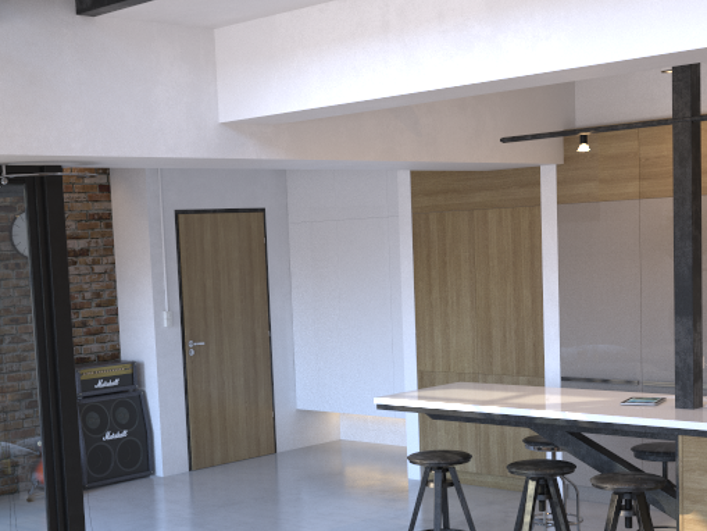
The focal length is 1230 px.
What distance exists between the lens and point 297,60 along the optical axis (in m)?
5.69

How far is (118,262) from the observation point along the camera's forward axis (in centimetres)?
996

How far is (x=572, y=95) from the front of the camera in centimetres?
840

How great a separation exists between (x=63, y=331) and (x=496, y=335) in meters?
3.69

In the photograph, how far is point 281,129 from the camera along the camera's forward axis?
6386 millimetres

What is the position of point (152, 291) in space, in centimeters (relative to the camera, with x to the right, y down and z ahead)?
(-159, 20, 969)

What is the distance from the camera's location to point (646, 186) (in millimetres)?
7921

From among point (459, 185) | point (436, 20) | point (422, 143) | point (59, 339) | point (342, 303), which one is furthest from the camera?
point (342, 303)

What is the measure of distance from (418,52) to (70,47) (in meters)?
1.52

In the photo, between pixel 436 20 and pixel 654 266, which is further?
pixel 654 266

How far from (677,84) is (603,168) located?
1.91 meters

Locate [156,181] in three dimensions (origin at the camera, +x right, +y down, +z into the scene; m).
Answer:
(-1.56, -0.66, 9.74)

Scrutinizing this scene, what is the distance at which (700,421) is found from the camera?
582cm

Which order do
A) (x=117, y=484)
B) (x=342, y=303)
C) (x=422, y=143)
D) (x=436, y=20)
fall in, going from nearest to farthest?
(x=436, y=20), (x=422, y=143), (x=117, y=484), (x=342, y=303)

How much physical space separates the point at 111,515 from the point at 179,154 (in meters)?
3.45

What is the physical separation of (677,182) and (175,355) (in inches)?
190

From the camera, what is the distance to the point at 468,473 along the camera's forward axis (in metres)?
8.99

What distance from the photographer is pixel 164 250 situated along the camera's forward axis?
32.0 feet

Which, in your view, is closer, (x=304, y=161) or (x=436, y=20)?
(x=436, y=20)

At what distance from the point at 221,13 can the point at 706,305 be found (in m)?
3.67

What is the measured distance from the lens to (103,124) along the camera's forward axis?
5555 millimetres

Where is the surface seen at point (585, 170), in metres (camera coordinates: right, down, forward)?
(1.49, -0.61, 8.21)

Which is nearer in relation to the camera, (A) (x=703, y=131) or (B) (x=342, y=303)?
(A) (x=703, y=131)
